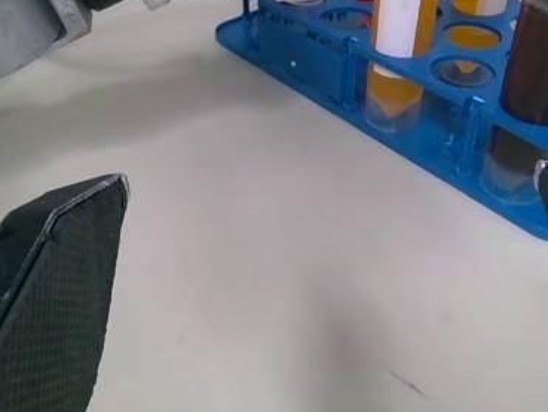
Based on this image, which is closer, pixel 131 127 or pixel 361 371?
pixel 361 371

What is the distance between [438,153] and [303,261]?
8.8 centimetres

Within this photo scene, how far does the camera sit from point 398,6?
0.803 ft

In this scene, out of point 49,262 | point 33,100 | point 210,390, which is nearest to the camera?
point 49,262

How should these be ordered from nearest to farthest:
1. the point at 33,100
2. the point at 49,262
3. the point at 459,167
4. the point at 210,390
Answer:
the point at 49,262 < the point at 210,390 < the point at 459,167 < the point at 33,100

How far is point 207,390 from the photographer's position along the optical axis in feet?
0.626

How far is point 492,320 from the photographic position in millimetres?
208

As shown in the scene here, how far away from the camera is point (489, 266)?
0.746 feet

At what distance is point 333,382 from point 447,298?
55 millimetres

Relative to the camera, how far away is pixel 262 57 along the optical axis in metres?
0.335

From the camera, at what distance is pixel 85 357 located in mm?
81

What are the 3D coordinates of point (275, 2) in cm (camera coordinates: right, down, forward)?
(0.1, -10.8, 30.5)

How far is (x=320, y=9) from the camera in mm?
299

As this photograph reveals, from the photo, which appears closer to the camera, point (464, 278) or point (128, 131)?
point (464, 278)

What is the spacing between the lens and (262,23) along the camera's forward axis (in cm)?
31.7

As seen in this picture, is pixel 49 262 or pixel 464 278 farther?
pixel 464 278

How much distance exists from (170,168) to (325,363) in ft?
0.399

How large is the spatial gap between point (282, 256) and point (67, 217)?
0.523 ft

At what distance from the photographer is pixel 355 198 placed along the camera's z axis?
0.258 m

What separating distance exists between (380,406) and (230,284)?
0.224 ft

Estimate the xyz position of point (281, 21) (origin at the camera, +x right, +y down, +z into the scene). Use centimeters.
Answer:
(0.4, -9.7, 30.4)

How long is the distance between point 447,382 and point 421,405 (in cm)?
1.2

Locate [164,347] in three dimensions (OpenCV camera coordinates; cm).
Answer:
(-3.7, 4.7, 20.2)
